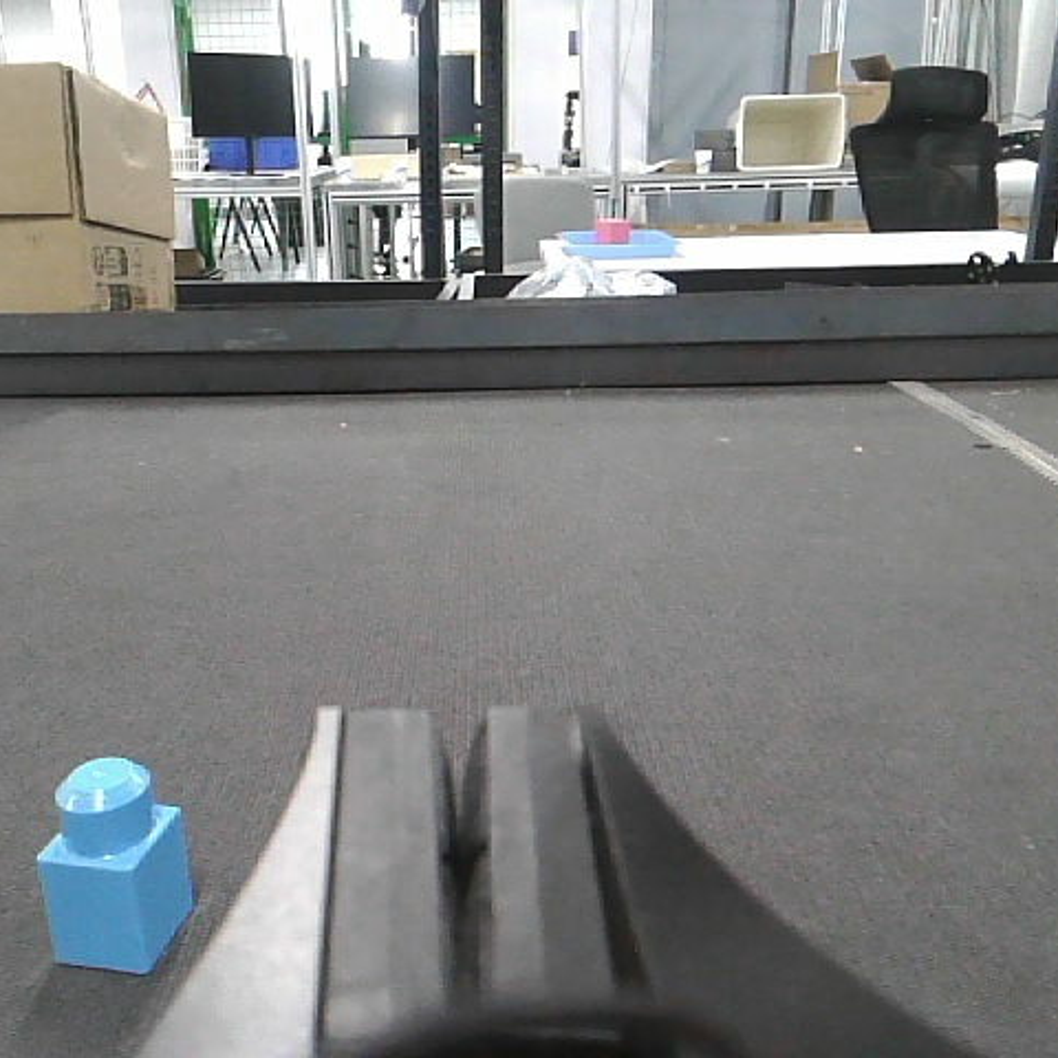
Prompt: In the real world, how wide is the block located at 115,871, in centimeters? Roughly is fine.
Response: ~5 cm

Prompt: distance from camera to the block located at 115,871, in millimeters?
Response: ~318 mm

